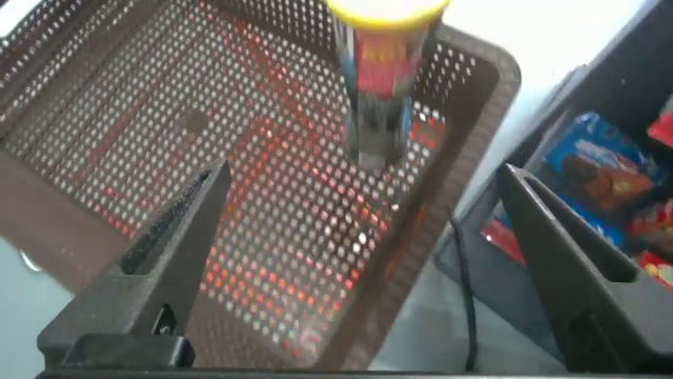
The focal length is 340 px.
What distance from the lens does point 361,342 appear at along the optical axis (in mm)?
240

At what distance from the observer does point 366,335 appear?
240 mm
